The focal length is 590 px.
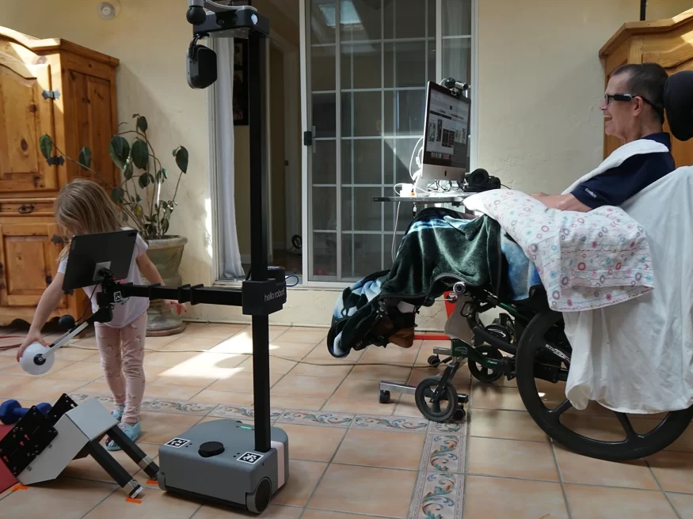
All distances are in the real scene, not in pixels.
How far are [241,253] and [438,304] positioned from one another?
2428 mm

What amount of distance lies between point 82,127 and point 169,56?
74cm

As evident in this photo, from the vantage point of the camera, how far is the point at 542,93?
3.40 m

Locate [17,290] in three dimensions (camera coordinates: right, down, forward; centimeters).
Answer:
(-197, 19, 355)

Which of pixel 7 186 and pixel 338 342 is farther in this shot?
pixel 7 186

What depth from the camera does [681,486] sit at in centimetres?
172

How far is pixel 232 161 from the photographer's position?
13.5 ft

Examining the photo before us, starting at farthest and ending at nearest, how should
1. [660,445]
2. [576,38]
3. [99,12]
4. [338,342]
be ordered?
[99,12]
[576,38]
[338,342]
[660,445]

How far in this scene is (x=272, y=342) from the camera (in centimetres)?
344

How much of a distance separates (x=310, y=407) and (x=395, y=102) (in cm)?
210

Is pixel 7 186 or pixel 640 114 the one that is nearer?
pixel 640 114

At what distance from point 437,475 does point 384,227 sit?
7.24ft

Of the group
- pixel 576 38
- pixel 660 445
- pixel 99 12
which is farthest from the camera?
pixel 99 12

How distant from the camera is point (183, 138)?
12.9 ft

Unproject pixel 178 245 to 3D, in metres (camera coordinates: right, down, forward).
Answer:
(-1.05, -0.09, 3.69)

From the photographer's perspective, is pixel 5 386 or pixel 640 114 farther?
pixel 5 386

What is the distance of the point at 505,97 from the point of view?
3.45m

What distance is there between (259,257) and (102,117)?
112 inches

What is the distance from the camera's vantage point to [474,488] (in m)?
1.71

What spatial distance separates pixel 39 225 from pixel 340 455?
2.50m

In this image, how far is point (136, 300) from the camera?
2.10 meters

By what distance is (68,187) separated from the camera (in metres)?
2.00

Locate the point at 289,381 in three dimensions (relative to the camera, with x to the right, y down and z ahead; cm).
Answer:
(-26, 56, 270)
